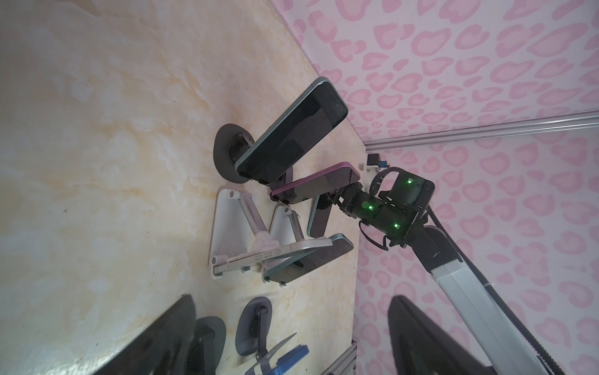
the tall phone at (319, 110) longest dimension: 0.145 m.
